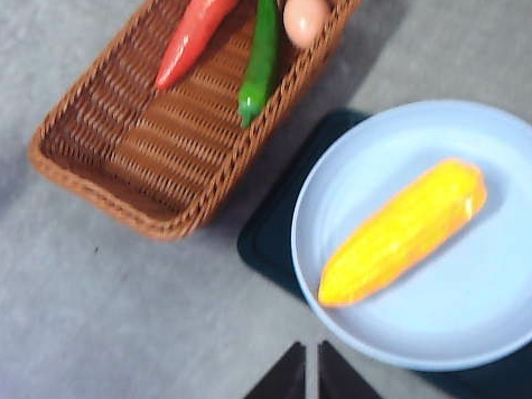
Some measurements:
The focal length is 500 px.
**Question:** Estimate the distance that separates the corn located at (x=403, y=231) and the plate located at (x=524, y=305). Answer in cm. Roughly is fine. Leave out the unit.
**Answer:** 9

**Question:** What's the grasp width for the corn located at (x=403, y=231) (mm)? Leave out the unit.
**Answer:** 45

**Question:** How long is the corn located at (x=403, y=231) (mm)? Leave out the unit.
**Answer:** 141

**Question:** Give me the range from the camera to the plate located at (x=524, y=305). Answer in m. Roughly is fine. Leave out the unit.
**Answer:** 0.33

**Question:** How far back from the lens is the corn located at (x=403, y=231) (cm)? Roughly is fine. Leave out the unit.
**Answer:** 34

